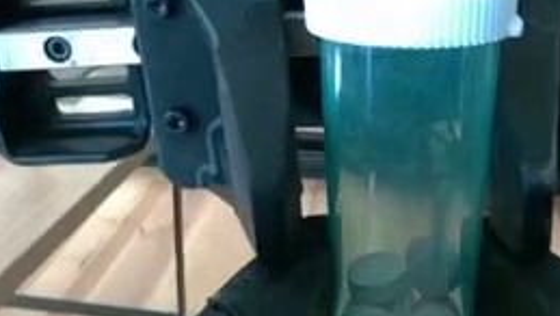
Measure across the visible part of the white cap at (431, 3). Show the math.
True size ≈ 2.6 cm
Endpoints: (305, 3), (517, 3)
Size in the image = 517 − 305 = 212 px
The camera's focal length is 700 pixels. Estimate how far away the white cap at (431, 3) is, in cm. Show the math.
Depth = focal length × true size ÷ size in the image = 700 × 2.6 ÷ 212 = 8.6 cm
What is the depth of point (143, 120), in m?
0.162
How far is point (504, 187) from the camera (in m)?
0.098
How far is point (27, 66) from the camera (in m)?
0.156
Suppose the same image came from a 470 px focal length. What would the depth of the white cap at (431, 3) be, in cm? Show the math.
Depth = focal length × true size ÷ size in the image = 470 × 2.6 ÷ 212 = 5.8 cm
